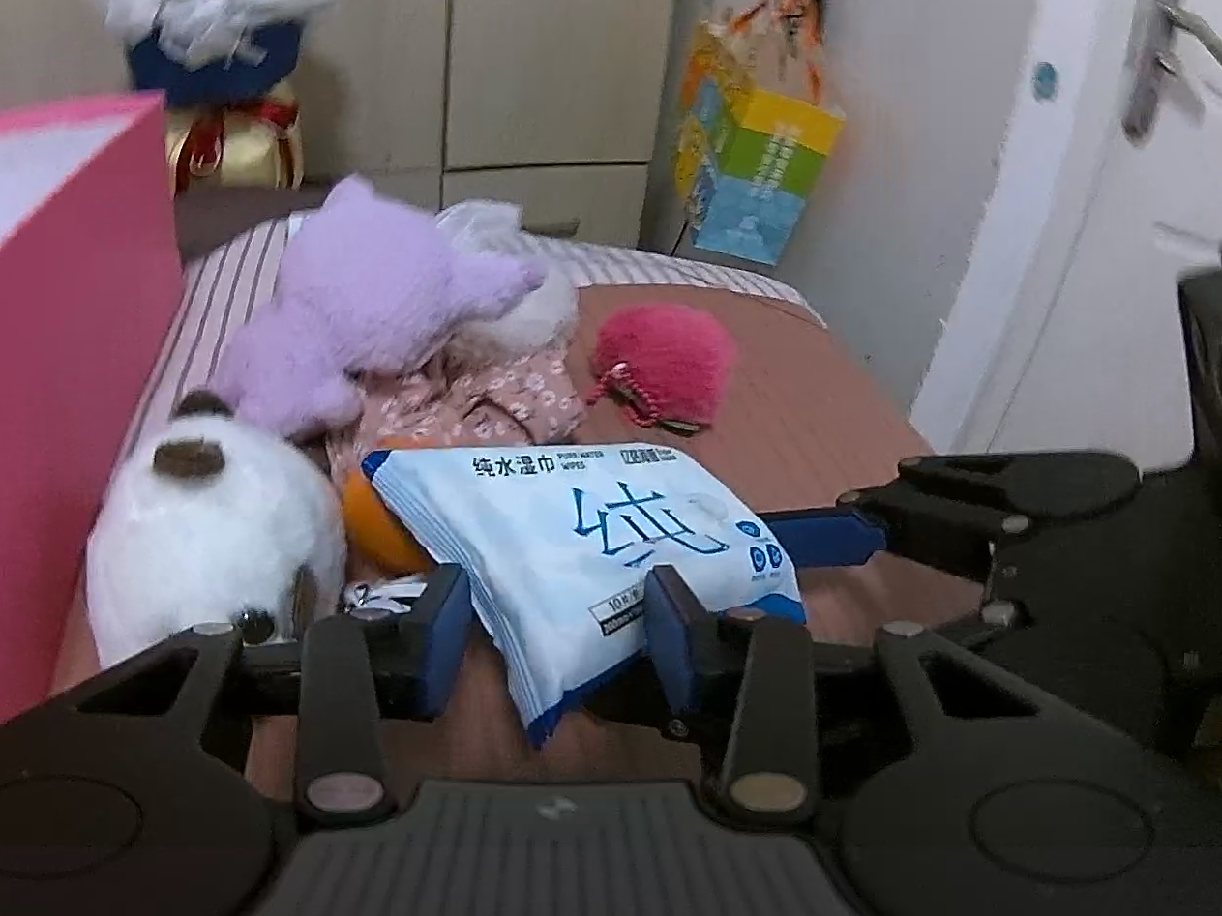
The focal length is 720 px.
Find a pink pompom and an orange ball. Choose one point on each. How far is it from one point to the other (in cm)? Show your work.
Pink pompom: pixel (666, 366), depth ≈ 28.6 cm
Orange ball: pixel (371, 525), depth ≈ 20.1 cm
Difference in the image plane ≈ 11.0 cm
Depth difference = 28.6 − 20.1 = 8.5 cm
Straight-line distance = √(difference in the image plane² + depth difference²) = √(11.0² + 8.5²) = 13.9 cm
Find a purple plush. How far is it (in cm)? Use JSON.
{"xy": [371, 303], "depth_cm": 23.1}
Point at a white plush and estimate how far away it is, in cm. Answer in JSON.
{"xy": [216, 535], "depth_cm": 14.3}
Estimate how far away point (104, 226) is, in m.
0.230
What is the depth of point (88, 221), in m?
0.214
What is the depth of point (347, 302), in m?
0.232
